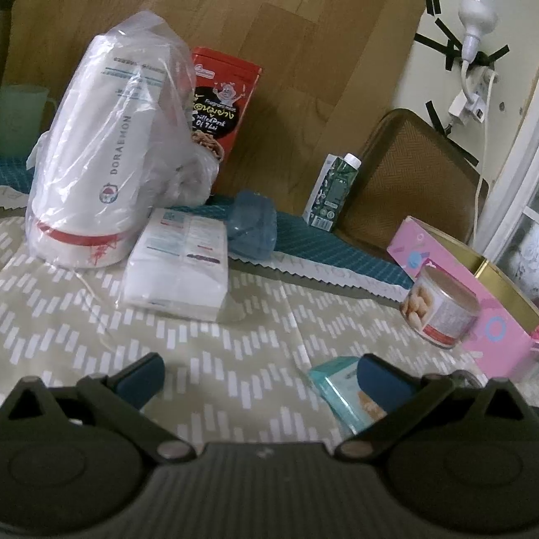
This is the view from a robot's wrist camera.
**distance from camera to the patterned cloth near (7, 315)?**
127 mm

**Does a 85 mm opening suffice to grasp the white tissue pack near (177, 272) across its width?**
Yes

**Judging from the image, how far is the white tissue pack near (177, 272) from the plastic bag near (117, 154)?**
83 mm

